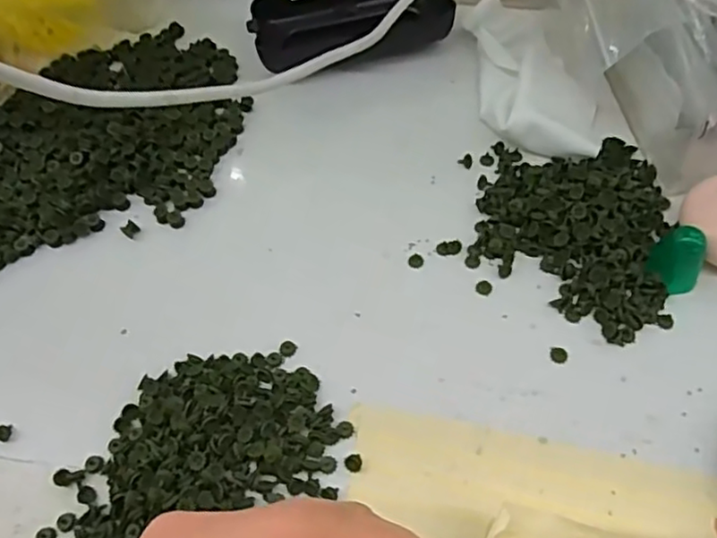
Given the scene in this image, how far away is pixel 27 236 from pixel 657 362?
0.299m

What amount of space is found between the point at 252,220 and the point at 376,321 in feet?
0.276

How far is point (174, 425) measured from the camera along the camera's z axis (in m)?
0.263

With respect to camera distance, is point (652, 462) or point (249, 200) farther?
point (249, 200)

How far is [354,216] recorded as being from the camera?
32.6cm

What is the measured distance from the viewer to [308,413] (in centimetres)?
26.8

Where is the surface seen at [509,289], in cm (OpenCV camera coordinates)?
(6.9, 1.0, 29.6)

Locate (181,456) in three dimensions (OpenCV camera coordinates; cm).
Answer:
(-6.9, 7.4, 25.5)

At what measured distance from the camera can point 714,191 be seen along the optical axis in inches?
11.48

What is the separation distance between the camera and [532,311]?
0.289 metres

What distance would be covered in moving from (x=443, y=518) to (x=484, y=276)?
0.363 ft

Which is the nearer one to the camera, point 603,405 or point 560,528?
point 560,528

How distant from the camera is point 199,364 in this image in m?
0.282

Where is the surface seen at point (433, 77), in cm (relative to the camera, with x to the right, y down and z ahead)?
(4.3, -10.7, 37.1)

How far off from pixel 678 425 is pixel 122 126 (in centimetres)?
30.0

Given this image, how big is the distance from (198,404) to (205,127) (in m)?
0.157

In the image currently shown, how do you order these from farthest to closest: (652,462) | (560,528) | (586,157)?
1. (586,157)
2. (652,462)
3. (560,528)

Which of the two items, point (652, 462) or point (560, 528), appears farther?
point (652, 462)

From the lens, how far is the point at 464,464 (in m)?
0.255

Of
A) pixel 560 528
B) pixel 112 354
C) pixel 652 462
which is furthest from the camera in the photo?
pixel 112 354

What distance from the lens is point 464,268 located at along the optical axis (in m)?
0.304

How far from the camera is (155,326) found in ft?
0.976

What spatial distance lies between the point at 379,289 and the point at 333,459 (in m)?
0.082
